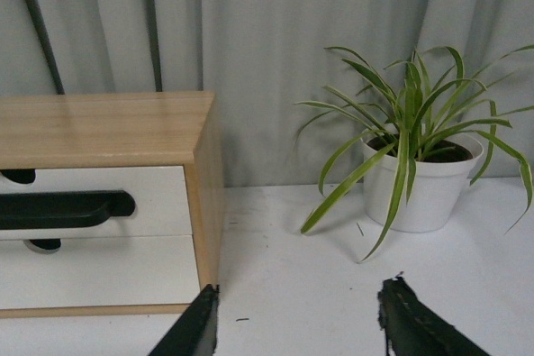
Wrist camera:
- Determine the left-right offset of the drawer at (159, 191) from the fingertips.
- left by 3.9 in
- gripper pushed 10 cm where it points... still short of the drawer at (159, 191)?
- yes
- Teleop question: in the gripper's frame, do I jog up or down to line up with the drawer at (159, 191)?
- down
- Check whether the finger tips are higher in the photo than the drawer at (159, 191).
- no
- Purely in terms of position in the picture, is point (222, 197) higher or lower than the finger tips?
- higher
